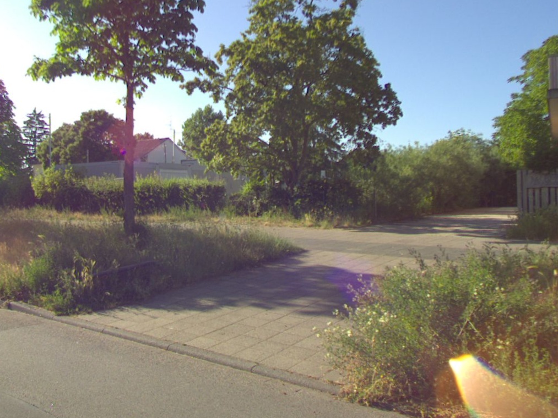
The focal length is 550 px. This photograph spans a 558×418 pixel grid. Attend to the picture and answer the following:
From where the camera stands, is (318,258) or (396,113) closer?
(318,258)

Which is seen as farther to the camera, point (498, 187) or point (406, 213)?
point (498, 187)

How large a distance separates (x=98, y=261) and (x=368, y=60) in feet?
36.5

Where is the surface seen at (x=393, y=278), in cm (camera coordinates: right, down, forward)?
(169, 102, 888)

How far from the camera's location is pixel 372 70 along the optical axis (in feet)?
63.5

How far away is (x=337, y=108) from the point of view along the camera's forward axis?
53.0ft

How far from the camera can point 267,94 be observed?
649 inches

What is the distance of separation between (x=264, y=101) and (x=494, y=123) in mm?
40538

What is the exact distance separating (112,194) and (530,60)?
39695 mm

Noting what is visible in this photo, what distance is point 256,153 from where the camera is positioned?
61.5 feet

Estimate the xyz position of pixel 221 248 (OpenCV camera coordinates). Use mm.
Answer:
(-1043, 683, 9863)

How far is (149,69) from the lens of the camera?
984 centimetres

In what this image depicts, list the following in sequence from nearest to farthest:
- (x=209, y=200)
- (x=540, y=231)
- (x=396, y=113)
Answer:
1. (x=540, y=231)
2. (x=396, y=113)
3. (x=209, y=200)

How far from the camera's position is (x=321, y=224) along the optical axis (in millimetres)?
16767

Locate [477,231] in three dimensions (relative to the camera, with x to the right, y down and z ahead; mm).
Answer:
(4936, 528, 15318)

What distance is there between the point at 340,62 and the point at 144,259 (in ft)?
34.8

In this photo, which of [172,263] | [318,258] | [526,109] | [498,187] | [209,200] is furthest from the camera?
[526,109]

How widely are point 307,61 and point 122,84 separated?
263 inches

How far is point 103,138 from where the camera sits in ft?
155

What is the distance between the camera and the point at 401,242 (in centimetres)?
1318

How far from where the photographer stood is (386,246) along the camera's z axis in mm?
12352

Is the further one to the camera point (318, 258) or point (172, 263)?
point (318, 258)

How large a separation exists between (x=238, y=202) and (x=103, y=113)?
3384 cm
